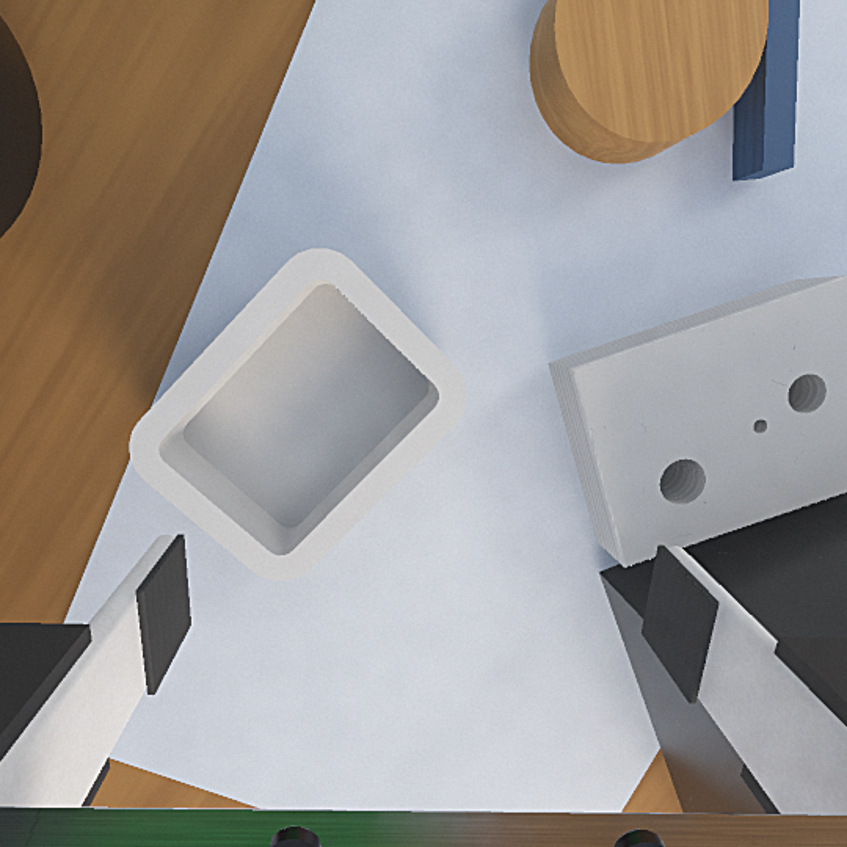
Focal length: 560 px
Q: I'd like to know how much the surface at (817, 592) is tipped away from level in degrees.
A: 90
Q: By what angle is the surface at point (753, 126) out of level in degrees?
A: 90
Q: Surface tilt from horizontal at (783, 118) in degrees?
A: 0
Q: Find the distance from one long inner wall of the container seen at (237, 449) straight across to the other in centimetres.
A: 5
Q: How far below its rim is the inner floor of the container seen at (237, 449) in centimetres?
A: 2
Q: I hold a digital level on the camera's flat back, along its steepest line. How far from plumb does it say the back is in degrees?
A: 77
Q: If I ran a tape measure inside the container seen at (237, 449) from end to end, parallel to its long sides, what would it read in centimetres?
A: 6
